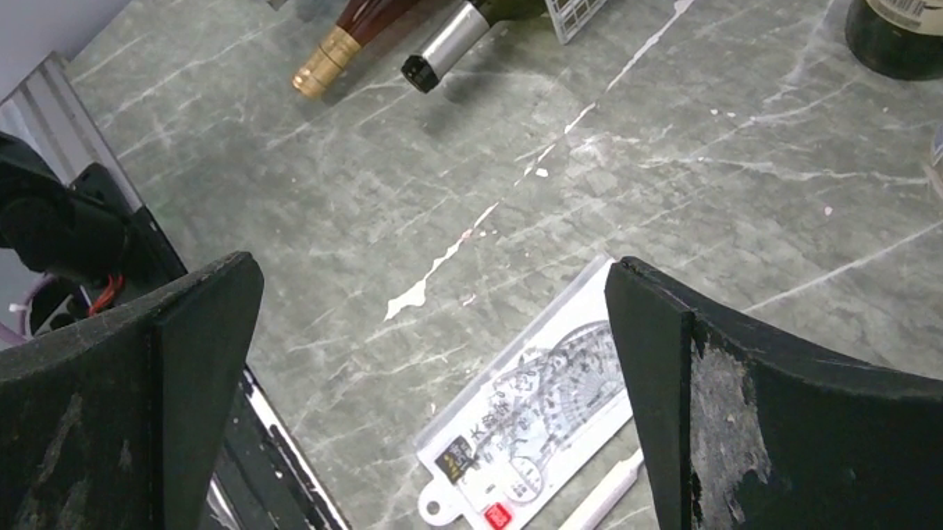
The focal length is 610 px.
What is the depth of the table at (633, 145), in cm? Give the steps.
Physical size ≈ 54.0 cm
Edges: (183, 256), (896, 81)
Size in pixels = √((896 − 183)² + (256 − 81)²) = 734 px
Distance = focal length × physical size ÷ size in pixels = 610 × 54.0 ÷ 734 = 44.9 cm
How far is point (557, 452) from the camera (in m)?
0.356
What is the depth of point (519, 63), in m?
0.469
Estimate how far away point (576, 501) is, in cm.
34.4
